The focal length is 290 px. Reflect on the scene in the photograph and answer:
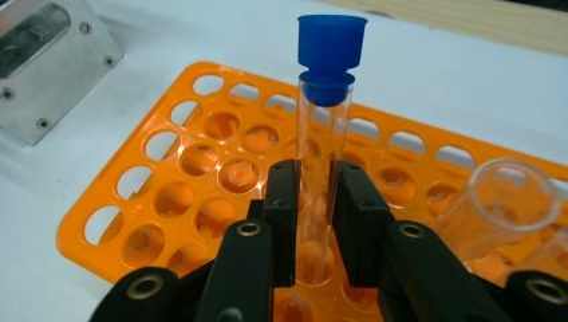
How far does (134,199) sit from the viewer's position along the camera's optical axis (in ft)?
0.434

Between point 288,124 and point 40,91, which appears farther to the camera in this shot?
point 40,91

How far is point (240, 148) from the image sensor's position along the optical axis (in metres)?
0.142

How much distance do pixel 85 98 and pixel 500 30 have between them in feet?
1.227

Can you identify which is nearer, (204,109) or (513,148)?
(204,109)

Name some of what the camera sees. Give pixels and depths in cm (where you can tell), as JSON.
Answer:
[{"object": "orange rack", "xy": [166, 188], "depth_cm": 13.5}, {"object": "blue cap", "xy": [331, 40], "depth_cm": 6.0}, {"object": "uncapped clear tube", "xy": [503, 201]}]

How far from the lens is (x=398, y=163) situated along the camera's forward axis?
0.437 ft

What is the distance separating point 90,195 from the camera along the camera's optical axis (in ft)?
0.441

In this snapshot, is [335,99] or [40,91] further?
[40,91]

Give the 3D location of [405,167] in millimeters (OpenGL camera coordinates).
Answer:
(56, -2, -132)

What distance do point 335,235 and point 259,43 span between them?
208mm

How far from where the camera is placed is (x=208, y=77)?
0.175m

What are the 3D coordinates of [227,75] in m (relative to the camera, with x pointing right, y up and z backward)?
(-0.032, 0.050, -0.167)

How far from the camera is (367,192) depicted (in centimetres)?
7.9

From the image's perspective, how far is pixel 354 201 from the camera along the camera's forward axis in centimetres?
7.5

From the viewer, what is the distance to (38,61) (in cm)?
19.5

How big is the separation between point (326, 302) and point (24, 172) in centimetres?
22.2

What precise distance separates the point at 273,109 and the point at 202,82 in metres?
0.052
